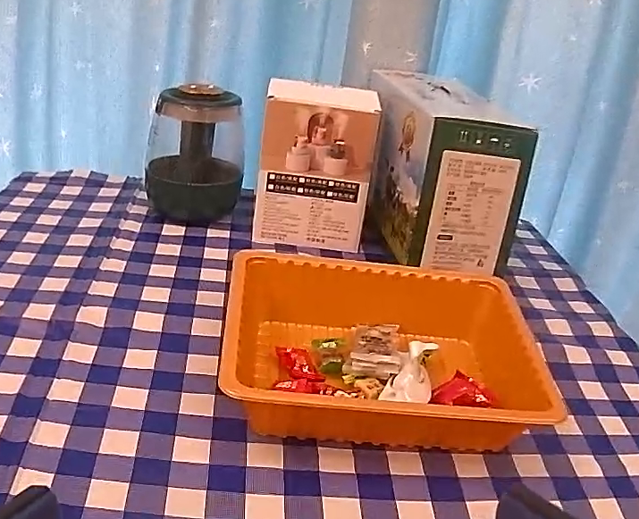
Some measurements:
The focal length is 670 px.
The surface at 407,126 lies at roughly 77.6 cm from the camera.
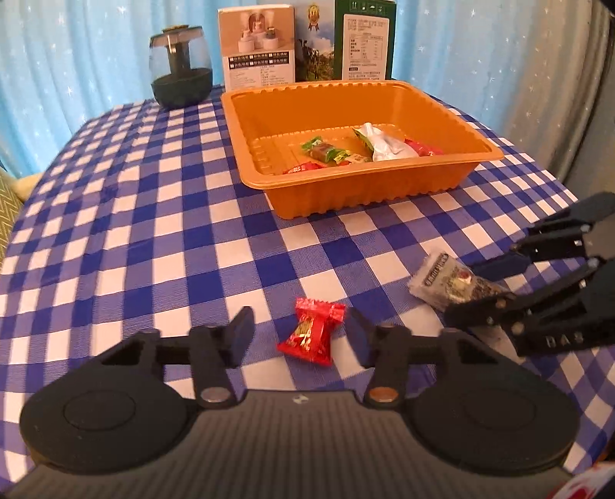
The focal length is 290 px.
The surface at 87,294 lies at roughly 19.4 cm from the camera.
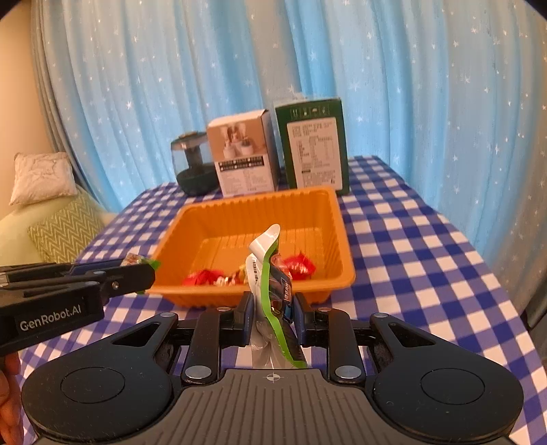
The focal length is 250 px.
The surface at 353,343 lies at roughly 7.0 cm from the camera.
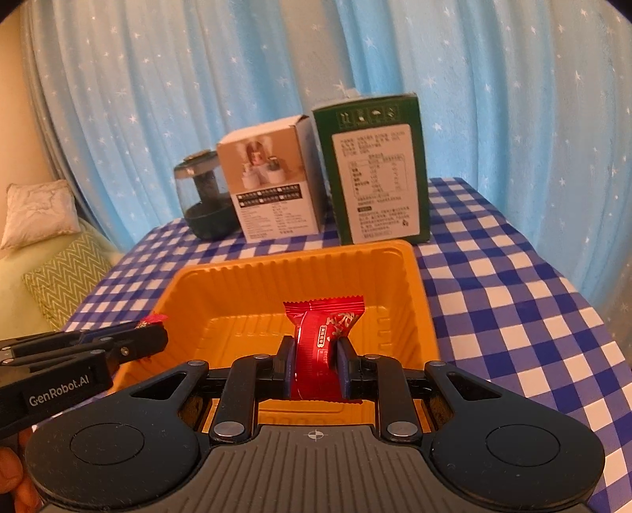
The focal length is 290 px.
The surface at 394,177 lies at roughly 34.5 cm from the camera.
